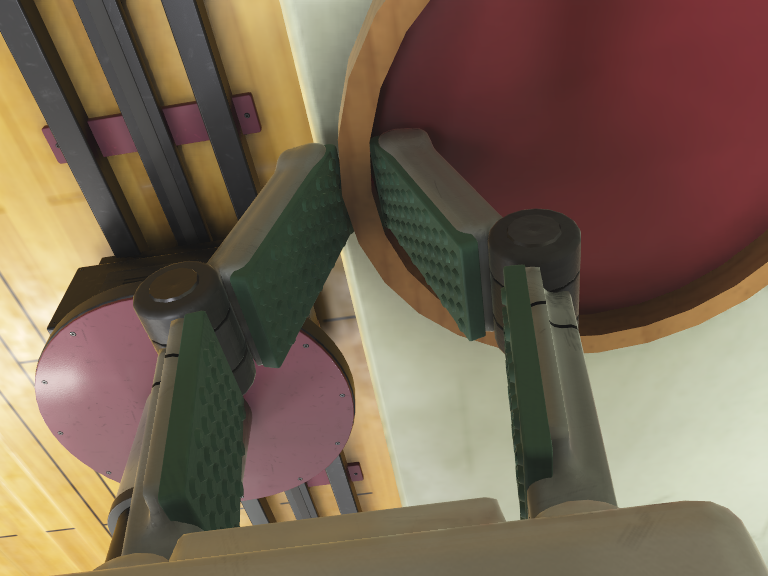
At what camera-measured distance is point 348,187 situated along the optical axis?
6.15 inches

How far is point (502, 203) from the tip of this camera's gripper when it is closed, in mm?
38

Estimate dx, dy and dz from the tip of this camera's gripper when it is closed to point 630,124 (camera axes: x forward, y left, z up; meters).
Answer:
(0.002, -0.064, 0.018)

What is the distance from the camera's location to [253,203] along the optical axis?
14.1 centimetres

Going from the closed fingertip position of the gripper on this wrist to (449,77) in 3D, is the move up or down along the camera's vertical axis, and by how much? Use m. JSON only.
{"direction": "up", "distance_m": 0.027}

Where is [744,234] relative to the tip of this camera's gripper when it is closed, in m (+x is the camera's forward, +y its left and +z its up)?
(0.023, -0.103, -0.006)

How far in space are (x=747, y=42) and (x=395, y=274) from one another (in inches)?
3.77

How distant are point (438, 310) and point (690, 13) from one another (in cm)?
9.1

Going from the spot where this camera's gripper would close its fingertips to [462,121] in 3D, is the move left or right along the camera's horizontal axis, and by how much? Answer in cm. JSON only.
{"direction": "right", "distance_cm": 2.4}

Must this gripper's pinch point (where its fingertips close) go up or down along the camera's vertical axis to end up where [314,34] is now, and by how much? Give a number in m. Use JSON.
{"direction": "up", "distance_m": 0.037}

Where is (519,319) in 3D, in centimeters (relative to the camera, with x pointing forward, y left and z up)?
(10.1, -2.0, -0.5)

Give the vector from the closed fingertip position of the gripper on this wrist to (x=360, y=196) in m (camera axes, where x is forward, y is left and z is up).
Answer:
(0.001, 0.000, 0.001)

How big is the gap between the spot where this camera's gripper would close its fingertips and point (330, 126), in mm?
22

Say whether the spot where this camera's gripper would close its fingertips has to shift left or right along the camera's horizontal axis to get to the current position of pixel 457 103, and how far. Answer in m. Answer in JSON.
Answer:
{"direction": "right", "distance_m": 0.022}

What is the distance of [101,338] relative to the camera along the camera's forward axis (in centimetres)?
90.9

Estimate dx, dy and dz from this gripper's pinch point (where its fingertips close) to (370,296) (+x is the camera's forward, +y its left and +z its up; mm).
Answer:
(43, -1, -23)

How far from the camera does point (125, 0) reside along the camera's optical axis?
2.889 ft

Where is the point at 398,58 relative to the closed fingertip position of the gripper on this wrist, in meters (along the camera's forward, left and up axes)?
(-0.010, -0.008, 0.030)

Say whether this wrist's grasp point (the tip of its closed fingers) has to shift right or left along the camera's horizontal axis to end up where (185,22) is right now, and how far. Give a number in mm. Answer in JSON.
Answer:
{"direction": "left", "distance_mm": 251}

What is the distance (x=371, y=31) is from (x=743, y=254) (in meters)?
0.120
